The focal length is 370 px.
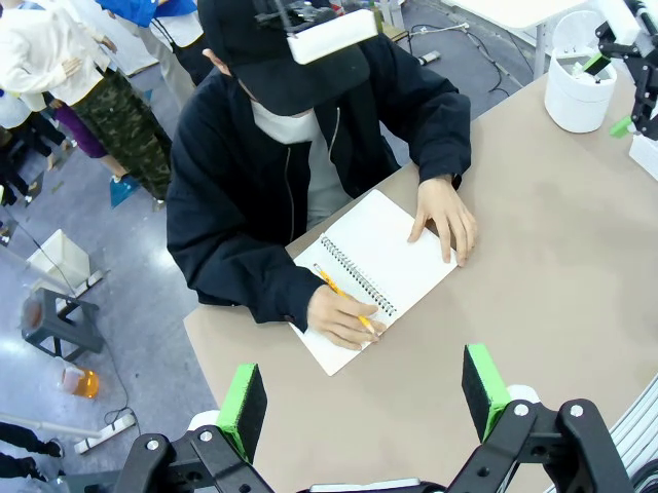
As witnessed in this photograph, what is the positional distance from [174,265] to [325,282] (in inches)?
60.93

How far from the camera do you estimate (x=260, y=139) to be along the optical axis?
617 millimetres

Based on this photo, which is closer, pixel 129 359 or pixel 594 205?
pixel 594 205

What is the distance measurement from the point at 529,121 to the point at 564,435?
757mm

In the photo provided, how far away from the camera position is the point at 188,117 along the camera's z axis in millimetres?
575

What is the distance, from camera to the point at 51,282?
183.4cm

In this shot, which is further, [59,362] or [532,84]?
[59,362]

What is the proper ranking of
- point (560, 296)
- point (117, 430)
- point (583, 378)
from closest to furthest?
point (583, 378), point (560, 296), point (117, 430)

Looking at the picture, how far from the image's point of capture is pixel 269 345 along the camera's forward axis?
604mm

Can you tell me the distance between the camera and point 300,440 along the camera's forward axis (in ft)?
1.71

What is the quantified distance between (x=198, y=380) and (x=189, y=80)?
1.58 metres

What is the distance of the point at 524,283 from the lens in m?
0.53

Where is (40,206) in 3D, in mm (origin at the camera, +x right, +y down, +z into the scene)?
(-2611, -403, 2660)

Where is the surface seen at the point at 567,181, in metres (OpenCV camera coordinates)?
(0.445, -0.130, 0.585)

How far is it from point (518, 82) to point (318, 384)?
6.918 feet

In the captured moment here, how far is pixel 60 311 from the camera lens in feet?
5.35

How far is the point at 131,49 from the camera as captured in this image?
2.79 meters

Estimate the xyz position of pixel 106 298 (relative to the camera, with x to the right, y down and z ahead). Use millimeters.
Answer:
(-1307, 279, 1924)

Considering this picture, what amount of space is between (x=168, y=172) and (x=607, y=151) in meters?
1.95

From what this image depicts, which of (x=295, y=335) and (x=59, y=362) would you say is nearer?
(x=295, y=335)

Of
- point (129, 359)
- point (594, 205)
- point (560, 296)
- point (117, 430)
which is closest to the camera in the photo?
point (560, 296)

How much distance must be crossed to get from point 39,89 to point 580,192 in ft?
6.07

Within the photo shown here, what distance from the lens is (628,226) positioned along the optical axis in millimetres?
513
